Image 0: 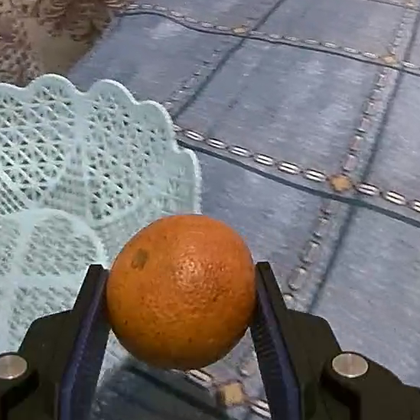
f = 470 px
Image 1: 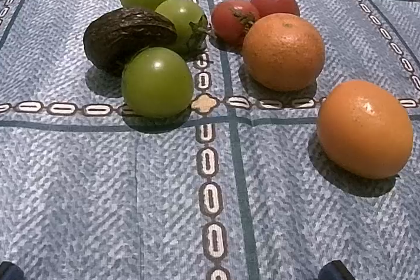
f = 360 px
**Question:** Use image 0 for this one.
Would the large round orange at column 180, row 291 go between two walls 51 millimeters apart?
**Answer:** Yep.

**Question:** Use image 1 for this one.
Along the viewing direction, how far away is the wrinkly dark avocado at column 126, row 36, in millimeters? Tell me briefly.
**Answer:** Around 145 millimeters.

